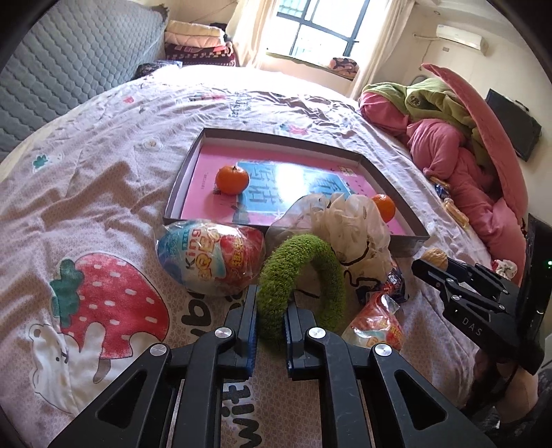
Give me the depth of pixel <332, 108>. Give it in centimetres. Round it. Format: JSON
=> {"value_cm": 75}
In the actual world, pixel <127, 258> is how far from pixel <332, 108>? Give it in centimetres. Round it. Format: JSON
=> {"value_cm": 91}
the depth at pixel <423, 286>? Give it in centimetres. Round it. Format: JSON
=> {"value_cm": 21}
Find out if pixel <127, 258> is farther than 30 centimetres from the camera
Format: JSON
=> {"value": false}
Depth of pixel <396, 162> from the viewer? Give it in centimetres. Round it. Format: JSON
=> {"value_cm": 50}
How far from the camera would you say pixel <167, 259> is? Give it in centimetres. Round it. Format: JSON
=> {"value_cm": 13}
